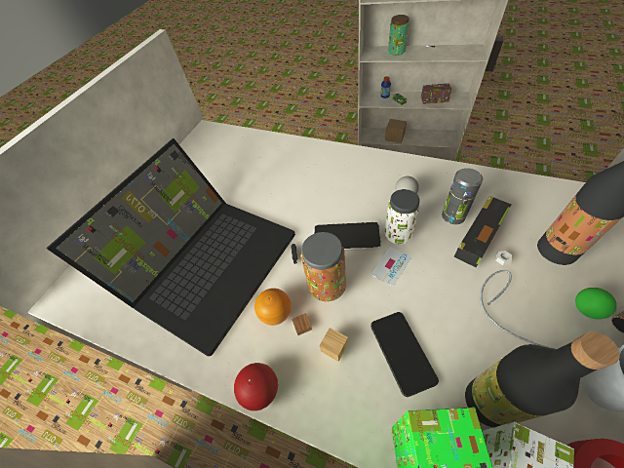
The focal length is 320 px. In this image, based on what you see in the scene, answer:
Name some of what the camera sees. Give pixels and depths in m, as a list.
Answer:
- box (482, 231): 0.687 m
- jar (324, 265): 0.556 m
- phone (404, 354): 0.588 m

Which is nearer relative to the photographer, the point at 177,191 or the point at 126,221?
the point at 126,221

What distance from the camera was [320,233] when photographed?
0.596 meters

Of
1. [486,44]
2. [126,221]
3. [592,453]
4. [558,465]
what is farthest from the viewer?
[486,44]

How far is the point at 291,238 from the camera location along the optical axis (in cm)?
76.6

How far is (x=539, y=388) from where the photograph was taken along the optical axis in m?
0.359

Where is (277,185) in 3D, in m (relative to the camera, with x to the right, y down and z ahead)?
(-0.095, -0.133, 0.888)

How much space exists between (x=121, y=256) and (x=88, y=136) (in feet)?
1.076

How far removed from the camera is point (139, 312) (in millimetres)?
694

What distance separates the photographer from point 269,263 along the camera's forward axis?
72.9 cm

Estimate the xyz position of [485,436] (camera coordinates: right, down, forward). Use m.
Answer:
(0.248, 0.289, 0.461)

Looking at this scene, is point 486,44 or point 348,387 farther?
point 486,44

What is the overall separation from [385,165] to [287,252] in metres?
0.374

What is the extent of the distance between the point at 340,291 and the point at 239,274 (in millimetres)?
233

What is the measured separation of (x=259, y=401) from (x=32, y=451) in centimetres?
76.7

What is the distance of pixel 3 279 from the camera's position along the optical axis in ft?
2.220

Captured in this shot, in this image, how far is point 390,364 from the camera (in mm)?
581

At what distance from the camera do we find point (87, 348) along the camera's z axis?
1.662m
